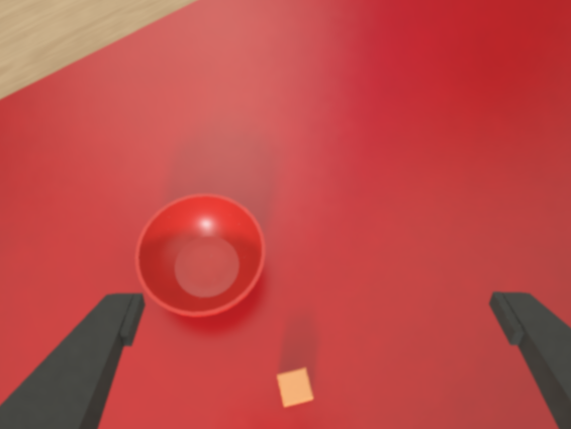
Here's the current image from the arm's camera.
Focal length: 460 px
- Tell me the distance between the bowl at x=200, y=255 and the cube at x=294, y=387. I need it in mm.
- Roughly 152 millimeters in a straight line.
- Distance from camera to the bowl at x=200, y=255 minus distance to the cube at x=294, y=387: what is it, in mm?
- It's 69 millimeters farther away.
- In this picture, how far from the camera is pixel x=421, y=348, in mm?
- Around 414 millimeters.
- Camera distance of pixel x=332, y=172, in mm?
- It's roughly 491 millimeters from the lens.
- Not the pixel distance, the real one: how far is pixel x=496, y=269 from pixel x=356, y=361, in mm?
- Around 166 millimeters.
- Which lies at a shorter distance from the camera: pixel x=356, y=361 or pixel x=338, y=159?
- Pixel x=356, y=361 is closest.
- what is distance between pixel x=338, y=159 and pixel x=280, y=65
I need it in mm.
- I get 147 millimeters.
- Taking depth into account, what's the distance between pixel x=359, y=388 and pixel x=421, y=348, in mm?
- I'd say 68 millimeters.
